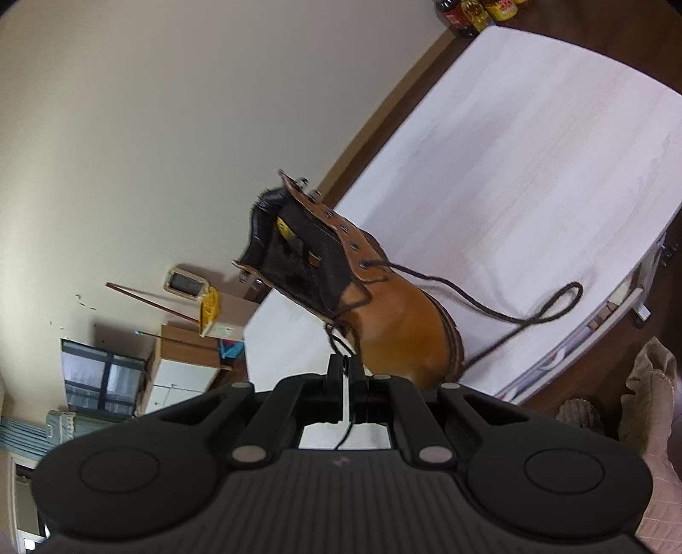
Relative to the camera, the point at 559,307 sits at a depth of 0.2 m.
The distance between the lens and the point at 188,386 is 2.4 m.
The distance between the lens and the point at 83,402 is 2.5 m.
Looking at the point at 143,238 and the point at 422,27, what sits nearer the lens is the point at 422,27.
The segment joining the point at 197,333 and the point at 188,386 has a length of 0.5 m.
